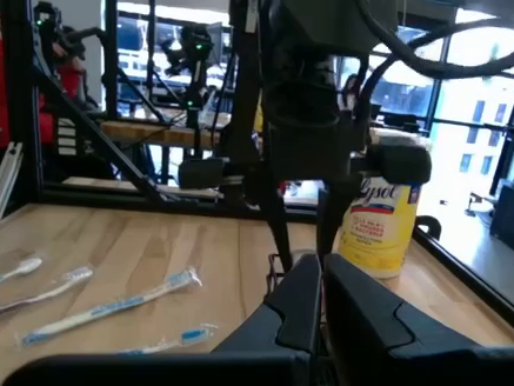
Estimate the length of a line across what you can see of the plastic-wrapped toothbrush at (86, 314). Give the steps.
Actual size ≈ 19.5 cm
Edge pixels: (22, 338), (197, 275)
Apparent size = √((197 − 22)² + (338 − 275)²) = 186 px
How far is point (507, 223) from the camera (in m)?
3.196
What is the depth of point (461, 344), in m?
0.060
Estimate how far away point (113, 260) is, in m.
0.520
